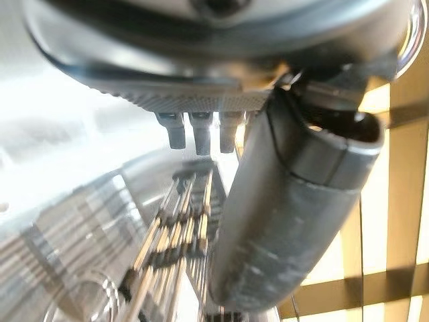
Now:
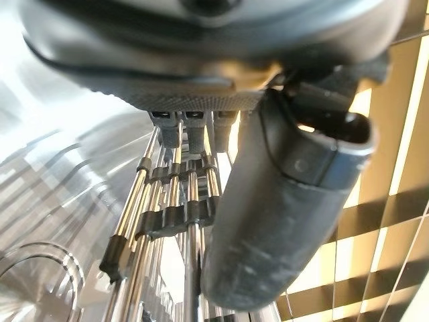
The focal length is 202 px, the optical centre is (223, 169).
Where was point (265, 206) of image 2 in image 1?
on the gripper
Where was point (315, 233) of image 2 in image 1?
on the gripper
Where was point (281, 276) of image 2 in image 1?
on the gripper
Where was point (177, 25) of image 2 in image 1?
on the gripper
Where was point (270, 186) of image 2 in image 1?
on the gripper
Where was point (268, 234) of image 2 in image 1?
on the gripper
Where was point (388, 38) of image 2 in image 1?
on the gripper
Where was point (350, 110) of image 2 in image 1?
on the gripper
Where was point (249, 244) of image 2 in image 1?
on the gripper
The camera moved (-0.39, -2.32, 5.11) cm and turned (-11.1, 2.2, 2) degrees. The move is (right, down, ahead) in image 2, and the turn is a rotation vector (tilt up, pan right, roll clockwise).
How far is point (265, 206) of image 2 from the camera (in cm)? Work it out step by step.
Same point in image 1: it moves with the camera, so can't triangulate
Depth by eye ~ 5.2 cm
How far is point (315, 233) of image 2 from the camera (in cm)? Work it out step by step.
Same point in image 1: it moves with the camera, so can't triangulate
Depth by eye ~ 5.8 cm
